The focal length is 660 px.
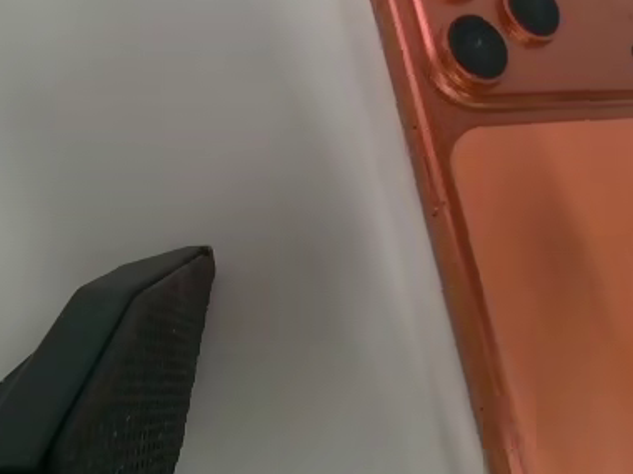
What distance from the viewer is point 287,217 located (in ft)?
0.358

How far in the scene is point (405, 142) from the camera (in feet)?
0.394

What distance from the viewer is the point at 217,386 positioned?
9.8 cm

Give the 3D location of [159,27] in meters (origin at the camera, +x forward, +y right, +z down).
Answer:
(0.108, -0.026, -0.035)

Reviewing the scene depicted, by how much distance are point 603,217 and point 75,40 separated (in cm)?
10.0

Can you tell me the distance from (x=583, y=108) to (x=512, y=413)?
6.5cm

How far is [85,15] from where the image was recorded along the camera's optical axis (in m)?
0.104

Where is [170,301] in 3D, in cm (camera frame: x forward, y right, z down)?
(8.5, -1.8, 0.8)

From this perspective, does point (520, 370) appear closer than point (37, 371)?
No

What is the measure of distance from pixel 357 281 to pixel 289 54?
42 millimetres

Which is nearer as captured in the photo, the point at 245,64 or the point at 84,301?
the point at 84,301

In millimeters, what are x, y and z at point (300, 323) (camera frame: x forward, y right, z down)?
(106, -2, 14)

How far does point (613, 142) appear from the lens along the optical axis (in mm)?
133

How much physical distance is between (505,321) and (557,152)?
0.123ft

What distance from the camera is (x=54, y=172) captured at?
0.321 feet

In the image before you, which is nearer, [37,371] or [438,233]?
[37,371]

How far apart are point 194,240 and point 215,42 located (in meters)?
0.035

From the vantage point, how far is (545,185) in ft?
0.399

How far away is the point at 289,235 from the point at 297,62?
0.032 meters

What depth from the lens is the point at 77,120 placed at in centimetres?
10.1

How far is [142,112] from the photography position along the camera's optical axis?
10.4 cm
